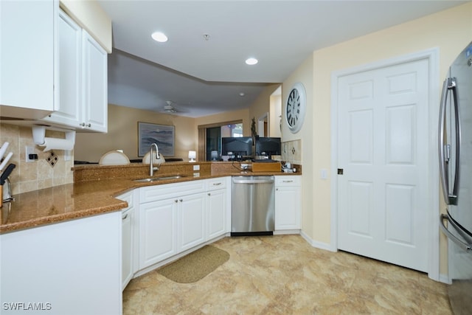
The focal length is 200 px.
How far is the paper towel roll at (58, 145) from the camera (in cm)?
145.3
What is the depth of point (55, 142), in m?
1.34
